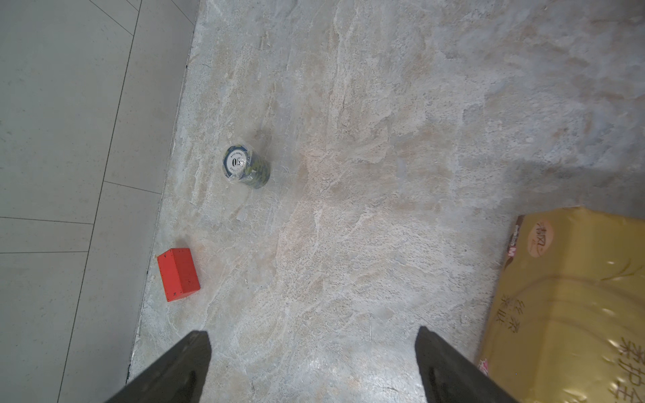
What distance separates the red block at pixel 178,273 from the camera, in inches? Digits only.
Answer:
11.1
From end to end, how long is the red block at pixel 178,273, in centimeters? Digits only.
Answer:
6.0
